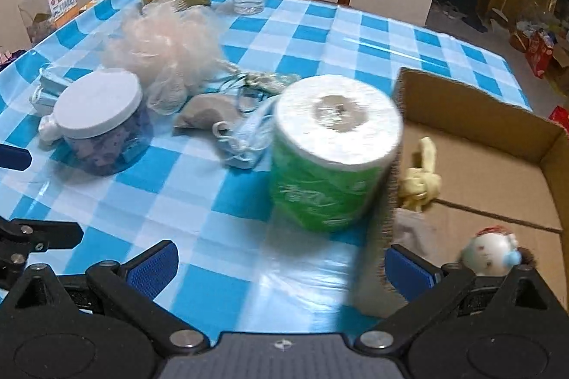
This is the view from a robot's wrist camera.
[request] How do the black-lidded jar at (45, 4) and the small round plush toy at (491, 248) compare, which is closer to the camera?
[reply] small round plush toy
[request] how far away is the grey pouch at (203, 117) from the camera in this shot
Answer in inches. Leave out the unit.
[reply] 13.3
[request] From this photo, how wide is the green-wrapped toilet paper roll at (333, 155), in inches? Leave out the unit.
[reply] 3.6
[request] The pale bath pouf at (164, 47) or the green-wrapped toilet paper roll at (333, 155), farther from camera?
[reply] pale bath pouf
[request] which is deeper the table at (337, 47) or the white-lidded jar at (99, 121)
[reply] table
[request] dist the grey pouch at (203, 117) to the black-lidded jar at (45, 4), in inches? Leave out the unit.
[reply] 16.6
